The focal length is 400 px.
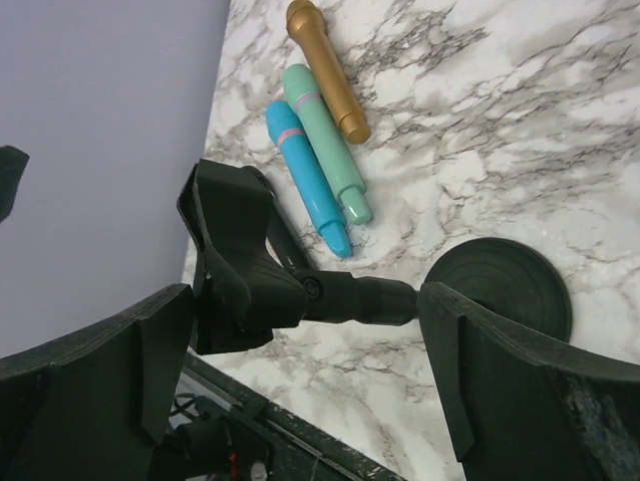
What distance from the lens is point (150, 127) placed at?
723 millimetres

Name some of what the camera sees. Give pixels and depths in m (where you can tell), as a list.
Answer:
- clip (231, 260): 0.142 m
- stem (360, 301)

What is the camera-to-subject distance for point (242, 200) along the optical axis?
159 millimetres

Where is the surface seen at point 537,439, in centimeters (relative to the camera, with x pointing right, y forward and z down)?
(3.9, 7.0, 3.6)

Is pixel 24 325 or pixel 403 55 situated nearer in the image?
pixel 403 55

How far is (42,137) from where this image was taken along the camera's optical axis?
24.29 inches

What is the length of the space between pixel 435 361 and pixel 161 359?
88 millimetres

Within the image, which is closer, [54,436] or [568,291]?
[54,436]

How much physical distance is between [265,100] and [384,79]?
0.797 feet

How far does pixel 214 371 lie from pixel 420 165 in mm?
424

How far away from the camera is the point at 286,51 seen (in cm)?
57.6

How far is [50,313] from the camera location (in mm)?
625

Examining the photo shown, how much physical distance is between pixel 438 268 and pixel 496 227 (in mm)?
53

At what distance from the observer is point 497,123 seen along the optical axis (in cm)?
31.0

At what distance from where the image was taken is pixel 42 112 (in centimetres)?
61.7

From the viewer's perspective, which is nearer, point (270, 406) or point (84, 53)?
point (270, 406)

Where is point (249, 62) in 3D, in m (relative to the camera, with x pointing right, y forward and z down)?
(-0.119, 0.662, -0.299)

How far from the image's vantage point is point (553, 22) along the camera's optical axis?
29.0 cm
